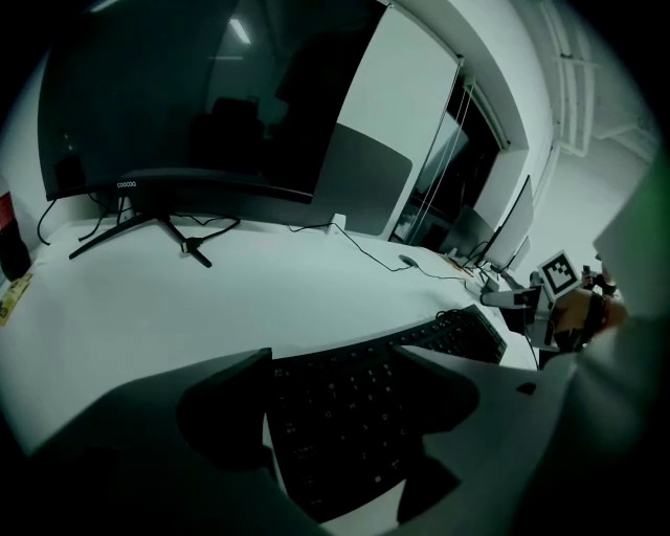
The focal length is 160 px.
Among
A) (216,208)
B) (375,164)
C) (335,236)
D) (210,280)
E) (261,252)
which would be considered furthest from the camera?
(335,236)

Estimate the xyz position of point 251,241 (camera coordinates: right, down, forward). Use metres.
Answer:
(-0.157, -0.054, 0.282)

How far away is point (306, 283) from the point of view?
238 mm

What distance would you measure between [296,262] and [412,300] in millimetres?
232

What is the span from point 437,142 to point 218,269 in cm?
109.3

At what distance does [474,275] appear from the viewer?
0.612 m

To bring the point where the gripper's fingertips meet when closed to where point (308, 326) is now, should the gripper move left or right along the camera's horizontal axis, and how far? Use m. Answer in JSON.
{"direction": "left", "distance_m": 0.038}

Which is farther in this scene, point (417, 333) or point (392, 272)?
point (392, 272)

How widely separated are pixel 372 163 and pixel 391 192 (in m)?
0.098

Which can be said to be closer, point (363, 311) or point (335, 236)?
point (363, 311)

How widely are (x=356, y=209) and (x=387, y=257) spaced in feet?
0.496

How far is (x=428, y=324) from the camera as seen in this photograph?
204mm

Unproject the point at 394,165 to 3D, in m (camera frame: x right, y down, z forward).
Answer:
(0.152, -0.261, 0.344)

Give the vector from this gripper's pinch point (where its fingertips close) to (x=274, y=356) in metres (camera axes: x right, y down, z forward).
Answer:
(-0.066, 0.032, 0.029)

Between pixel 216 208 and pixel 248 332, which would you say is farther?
pixel 216 208

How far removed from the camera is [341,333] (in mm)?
186

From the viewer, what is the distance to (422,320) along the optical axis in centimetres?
24.7

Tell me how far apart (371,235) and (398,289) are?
0.219 m

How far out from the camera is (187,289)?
0.156 m

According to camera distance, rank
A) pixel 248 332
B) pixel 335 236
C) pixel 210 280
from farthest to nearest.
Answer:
pixel 335 236, pixel 210 280, pixel 248 332

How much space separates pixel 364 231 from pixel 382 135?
384 millimetres

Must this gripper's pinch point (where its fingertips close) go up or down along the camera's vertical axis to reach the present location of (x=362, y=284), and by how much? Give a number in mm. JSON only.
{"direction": "up", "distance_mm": 26}

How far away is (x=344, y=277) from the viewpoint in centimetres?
27.9

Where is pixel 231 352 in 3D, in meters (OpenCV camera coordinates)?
(-0.097, 0.079, 0.126)

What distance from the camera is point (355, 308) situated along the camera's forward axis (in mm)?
227

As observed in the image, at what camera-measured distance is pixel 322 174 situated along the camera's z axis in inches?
12.44

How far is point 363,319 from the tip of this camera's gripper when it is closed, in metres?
0.111
